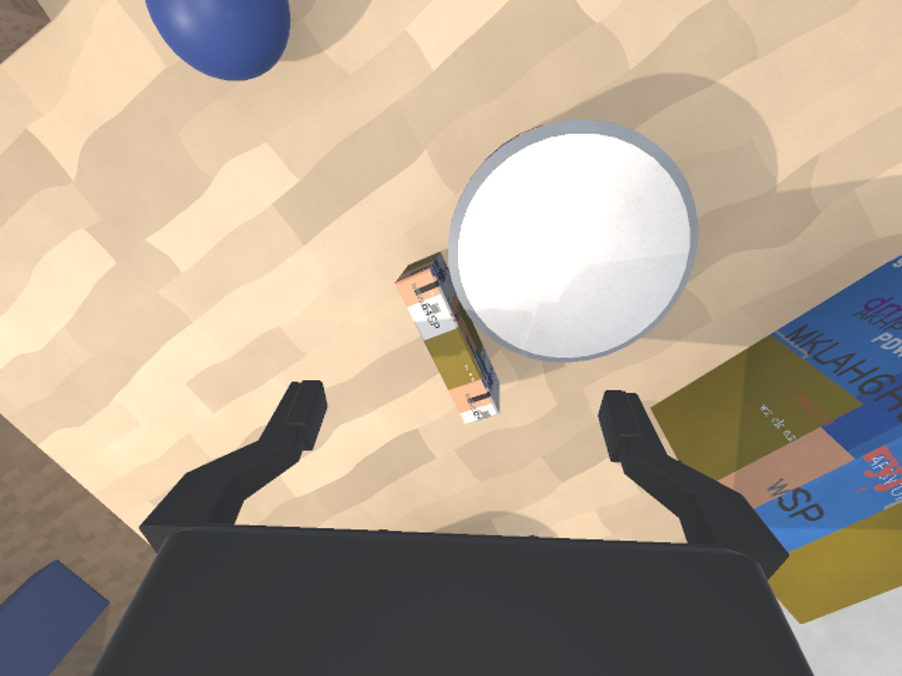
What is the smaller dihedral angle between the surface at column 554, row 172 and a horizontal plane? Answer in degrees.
Approx. 0°.

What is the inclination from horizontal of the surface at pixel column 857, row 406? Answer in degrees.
Approx. 90°.

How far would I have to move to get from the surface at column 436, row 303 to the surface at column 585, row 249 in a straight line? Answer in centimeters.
Approx. 5.7 centimeters.

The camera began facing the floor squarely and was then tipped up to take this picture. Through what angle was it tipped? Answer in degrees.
Approx. 24°.

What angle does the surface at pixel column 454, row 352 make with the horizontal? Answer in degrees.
Approx. 0°.

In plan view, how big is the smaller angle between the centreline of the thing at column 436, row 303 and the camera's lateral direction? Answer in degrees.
Approx. 66°.

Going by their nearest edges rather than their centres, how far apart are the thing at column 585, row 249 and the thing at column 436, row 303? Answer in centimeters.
Approx. 0.5 centimeters.

